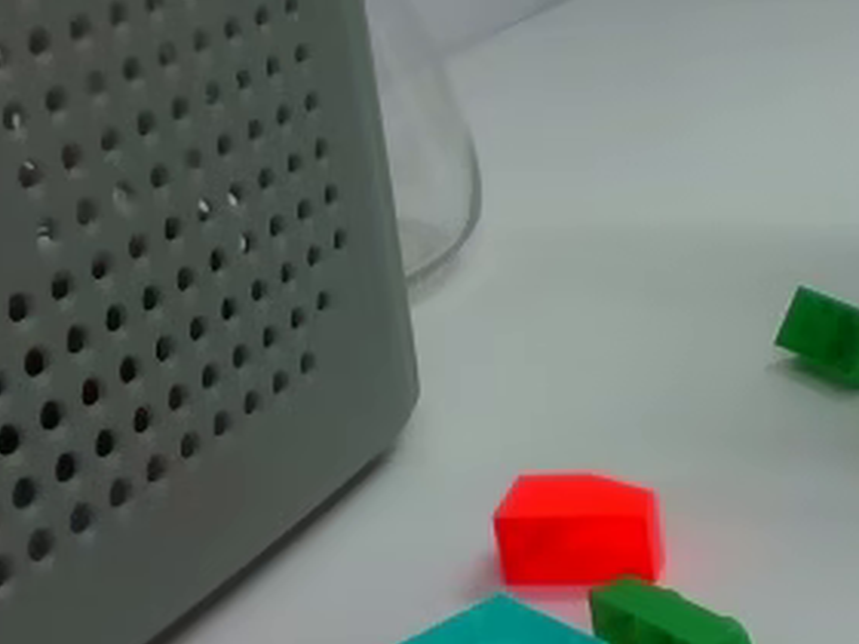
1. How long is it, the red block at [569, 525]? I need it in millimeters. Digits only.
33
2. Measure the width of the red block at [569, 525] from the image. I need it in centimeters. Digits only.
2.2
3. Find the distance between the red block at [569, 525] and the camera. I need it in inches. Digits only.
14.5
